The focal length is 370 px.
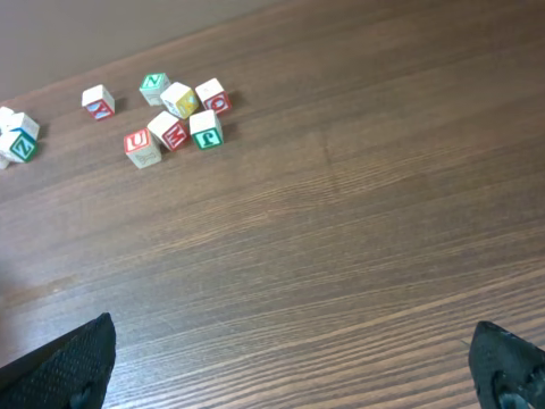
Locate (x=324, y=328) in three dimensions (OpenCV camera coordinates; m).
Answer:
(0.043, 0.103, 0.302)

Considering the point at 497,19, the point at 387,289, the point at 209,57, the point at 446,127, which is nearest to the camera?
the point at 387,289

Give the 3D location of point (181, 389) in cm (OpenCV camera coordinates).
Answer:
(-7.4, 15.2, 30.6)

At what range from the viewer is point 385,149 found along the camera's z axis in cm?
38.0

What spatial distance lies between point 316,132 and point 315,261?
6.17 inches

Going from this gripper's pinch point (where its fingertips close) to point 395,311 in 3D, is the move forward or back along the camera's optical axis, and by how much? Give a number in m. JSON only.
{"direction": "forward", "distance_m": 0.200}

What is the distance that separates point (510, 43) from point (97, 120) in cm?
54.0

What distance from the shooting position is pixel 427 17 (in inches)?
18.62

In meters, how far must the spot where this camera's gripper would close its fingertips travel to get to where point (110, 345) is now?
0.047

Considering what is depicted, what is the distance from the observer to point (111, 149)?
48.5cm

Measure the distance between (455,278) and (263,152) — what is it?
0.772ft

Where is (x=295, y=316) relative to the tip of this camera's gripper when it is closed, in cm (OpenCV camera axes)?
(1.5, 6.1, 21.9)

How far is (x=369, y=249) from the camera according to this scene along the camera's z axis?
32.8cm

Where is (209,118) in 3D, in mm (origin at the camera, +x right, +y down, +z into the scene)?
(-71, -98, 427)

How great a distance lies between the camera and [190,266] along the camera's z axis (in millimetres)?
365

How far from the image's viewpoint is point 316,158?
15.59 inches

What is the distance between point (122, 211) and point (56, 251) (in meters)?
0.082

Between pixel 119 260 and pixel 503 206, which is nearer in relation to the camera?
pixel 503 206

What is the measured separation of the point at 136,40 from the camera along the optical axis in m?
0.582

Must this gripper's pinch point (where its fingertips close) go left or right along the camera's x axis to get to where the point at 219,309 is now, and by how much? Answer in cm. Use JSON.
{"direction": "left", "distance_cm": 5.2}

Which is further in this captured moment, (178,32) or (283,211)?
(178,32)

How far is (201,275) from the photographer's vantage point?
1.171 feet

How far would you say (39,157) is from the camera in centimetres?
51.3

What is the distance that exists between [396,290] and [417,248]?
43 millimetres

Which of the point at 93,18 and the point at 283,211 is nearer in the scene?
the point at 283,211

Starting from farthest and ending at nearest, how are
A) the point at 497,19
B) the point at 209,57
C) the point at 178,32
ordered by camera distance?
the point at 178,32 → the point at 209,57 → the point at 497,19

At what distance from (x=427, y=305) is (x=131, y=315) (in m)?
0.266
